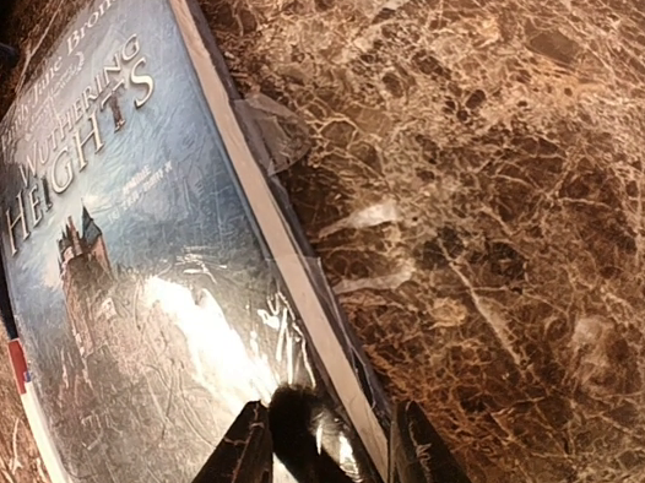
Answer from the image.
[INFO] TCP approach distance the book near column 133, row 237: 0.042 m
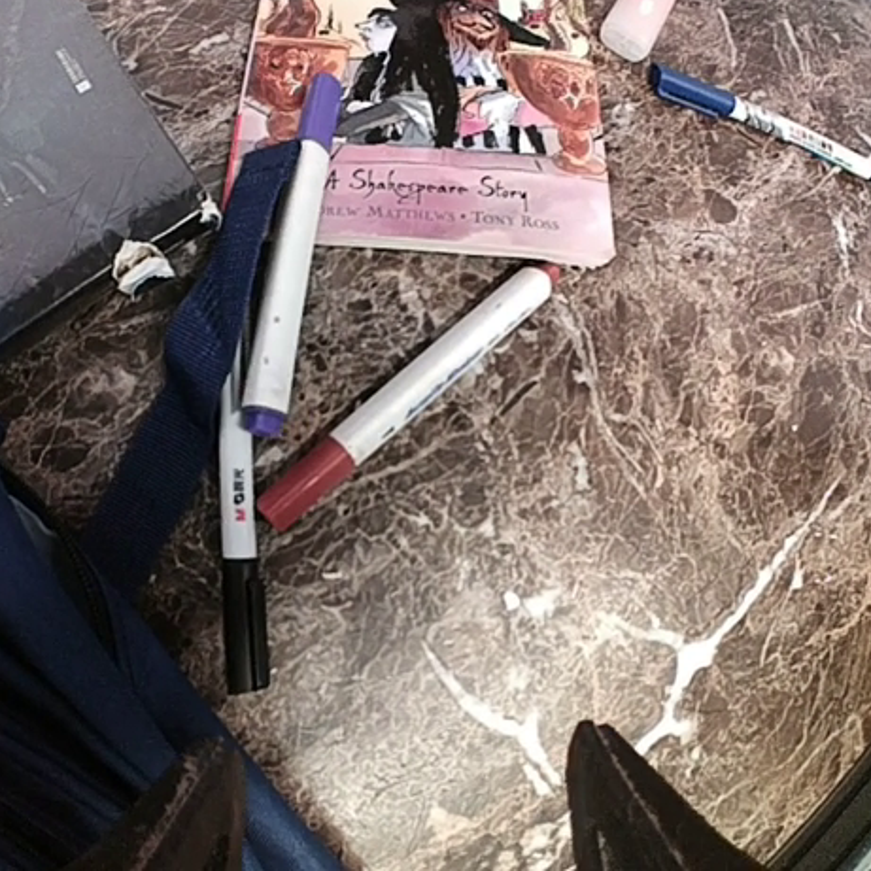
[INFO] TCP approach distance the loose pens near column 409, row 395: 0.120 m
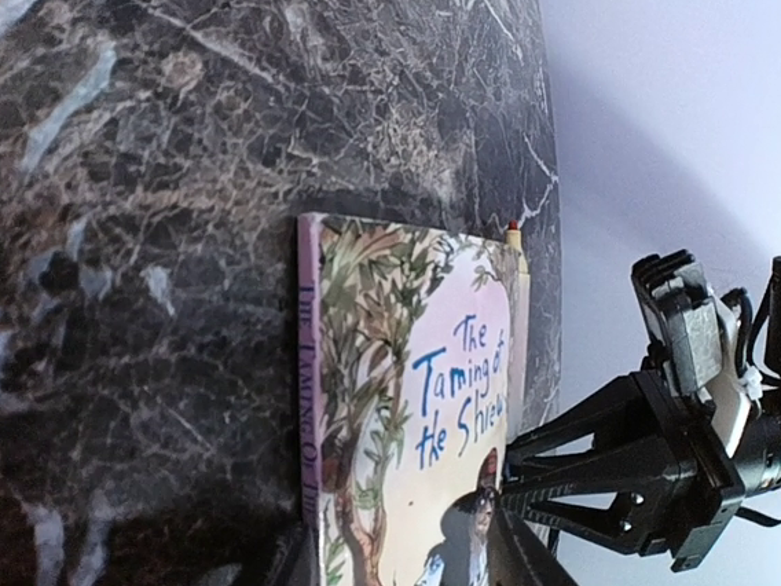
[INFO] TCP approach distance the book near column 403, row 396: 0.033 m
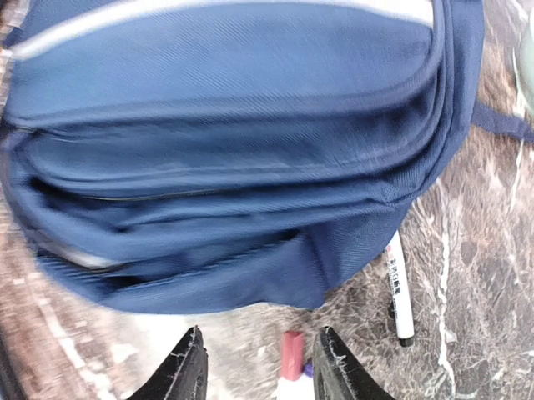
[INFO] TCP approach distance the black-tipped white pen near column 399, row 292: 0.054 m
